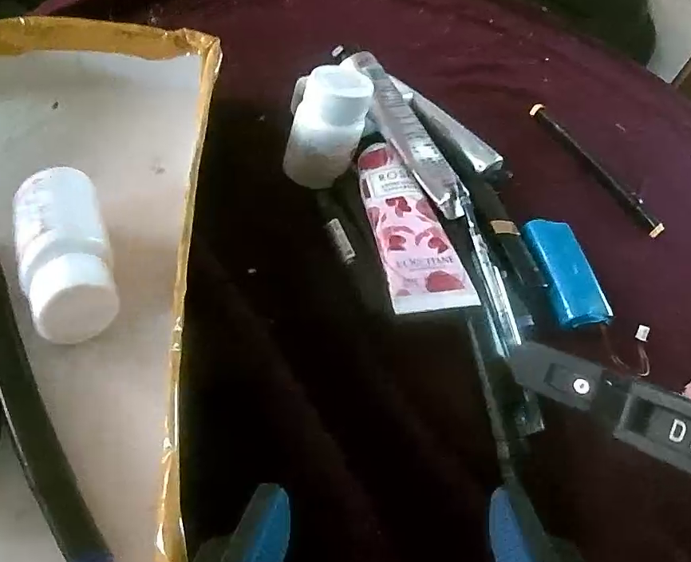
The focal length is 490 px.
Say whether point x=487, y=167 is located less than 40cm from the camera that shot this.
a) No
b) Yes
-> b
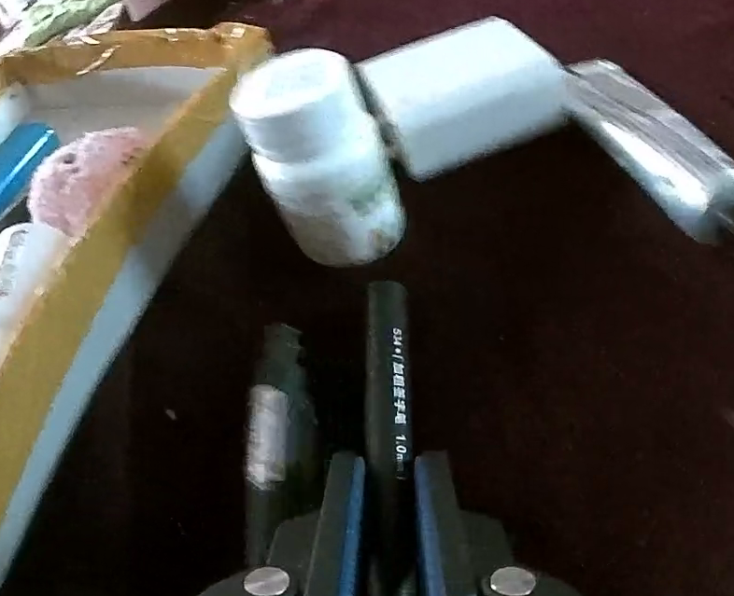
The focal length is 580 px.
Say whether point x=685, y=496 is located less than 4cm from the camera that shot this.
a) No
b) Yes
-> a
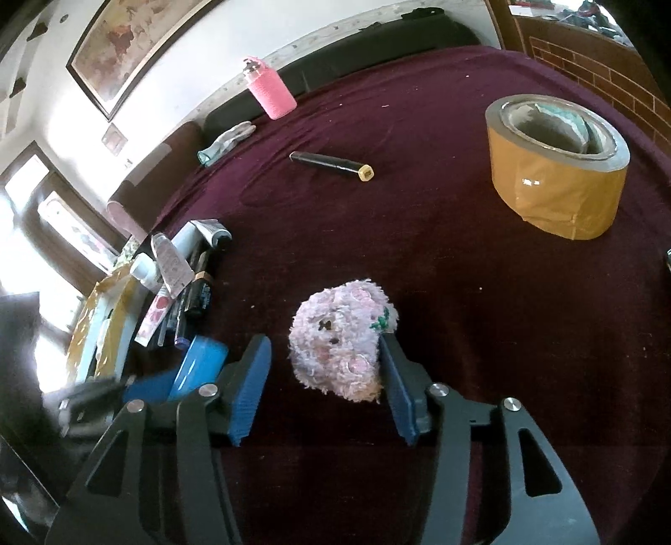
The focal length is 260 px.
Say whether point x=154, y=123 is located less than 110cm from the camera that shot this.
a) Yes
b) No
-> b
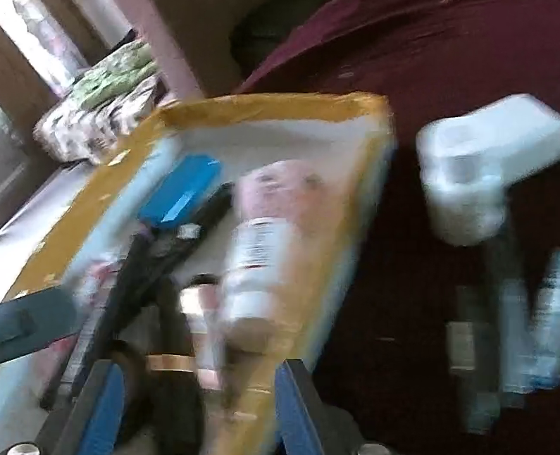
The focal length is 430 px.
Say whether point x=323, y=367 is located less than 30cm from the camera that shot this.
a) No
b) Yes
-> b
